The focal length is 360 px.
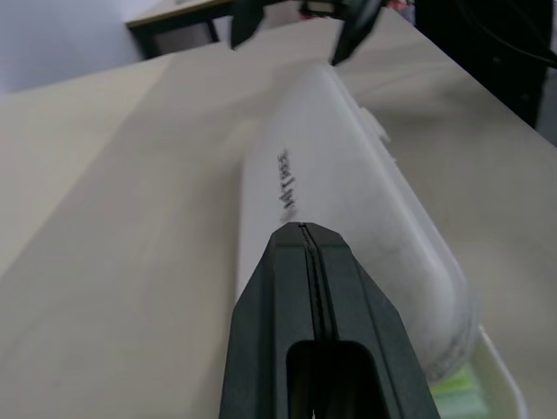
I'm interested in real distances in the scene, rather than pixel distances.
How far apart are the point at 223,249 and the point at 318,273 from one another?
0.445 feet

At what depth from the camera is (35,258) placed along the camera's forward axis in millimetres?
242

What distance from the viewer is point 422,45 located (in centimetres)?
38.6

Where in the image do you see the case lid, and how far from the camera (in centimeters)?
[349, 202], 11.9 centimeters

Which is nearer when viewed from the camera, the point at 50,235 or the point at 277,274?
the point at 277,274

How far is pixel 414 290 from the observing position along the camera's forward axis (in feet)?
0.30

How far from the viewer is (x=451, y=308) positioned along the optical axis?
3.26 inches

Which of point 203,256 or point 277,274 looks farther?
point 203,256

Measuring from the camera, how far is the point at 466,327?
82 mm

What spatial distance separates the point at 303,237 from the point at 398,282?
3.3 centimetres

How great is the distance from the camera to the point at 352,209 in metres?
0.12

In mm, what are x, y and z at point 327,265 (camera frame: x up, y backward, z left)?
(-11, -70, -10)

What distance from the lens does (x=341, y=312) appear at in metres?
0.06

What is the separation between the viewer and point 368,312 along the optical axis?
64 millimetres

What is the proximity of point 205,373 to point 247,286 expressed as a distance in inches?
3.57

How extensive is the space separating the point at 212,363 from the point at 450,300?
0.10 meters

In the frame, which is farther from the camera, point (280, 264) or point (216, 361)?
point (216, 361)

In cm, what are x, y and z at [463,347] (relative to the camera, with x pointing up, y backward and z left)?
(-3.2, -8.1, -4.3)
